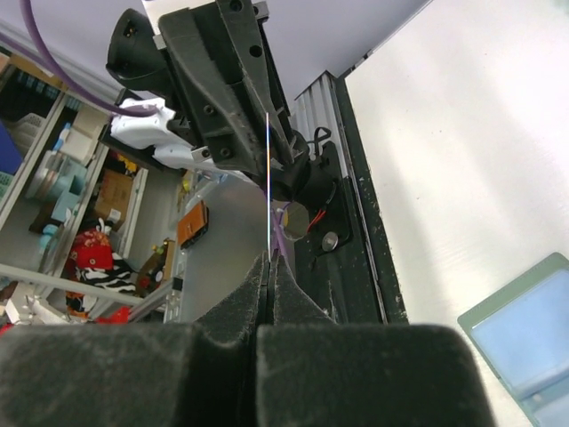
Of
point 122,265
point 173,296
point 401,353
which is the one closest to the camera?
point 401,353

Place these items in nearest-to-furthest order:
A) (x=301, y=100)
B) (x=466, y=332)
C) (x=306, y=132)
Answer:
(x=466, y=332)
(x=306, y=132)
(x=301, y=100)

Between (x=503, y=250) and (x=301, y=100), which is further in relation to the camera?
(x=301, y=100)

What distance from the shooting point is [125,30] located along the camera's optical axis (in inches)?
11.04

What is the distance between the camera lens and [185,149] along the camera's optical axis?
526 millimetres

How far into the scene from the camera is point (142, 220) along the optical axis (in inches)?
91.78

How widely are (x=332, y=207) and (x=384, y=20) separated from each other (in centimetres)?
36.8

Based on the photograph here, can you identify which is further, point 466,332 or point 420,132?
point 420,132

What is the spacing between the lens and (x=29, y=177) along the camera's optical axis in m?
2.019

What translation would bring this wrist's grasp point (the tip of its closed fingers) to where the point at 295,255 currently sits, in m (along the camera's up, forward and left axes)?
(-0.044, 0.408, -0.020)

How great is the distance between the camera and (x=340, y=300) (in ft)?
1.495

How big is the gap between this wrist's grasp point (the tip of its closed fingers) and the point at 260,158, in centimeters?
6.1

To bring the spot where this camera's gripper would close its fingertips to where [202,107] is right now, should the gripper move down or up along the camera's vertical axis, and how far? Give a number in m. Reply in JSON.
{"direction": "up", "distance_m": 0.091}

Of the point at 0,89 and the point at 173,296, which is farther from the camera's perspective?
the point at 0,89

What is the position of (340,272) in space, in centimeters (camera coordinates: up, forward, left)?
(-7.8, 47.4, -7.2)

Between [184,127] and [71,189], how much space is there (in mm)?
2086

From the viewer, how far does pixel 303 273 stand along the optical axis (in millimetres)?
527

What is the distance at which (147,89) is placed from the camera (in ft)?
0.997

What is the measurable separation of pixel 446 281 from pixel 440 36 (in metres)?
0.357

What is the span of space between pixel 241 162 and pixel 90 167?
239.3 cm

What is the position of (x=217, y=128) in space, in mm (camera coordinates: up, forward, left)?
(58, 231, 46)

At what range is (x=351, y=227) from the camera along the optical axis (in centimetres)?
48.8

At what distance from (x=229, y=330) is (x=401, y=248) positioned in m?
0.374

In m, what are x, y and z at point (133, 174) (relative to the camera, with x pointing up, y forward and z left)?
(0.291, 2.493, 1.098)

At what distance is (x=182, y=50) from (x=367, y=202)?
0.340 meters

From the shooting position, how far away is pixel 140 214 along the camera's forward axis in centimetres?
234.1

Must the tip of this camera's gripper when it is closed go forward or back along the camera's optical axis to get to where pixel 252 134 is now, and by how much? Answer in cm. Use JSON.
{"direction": "forward", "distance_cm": 3.7}
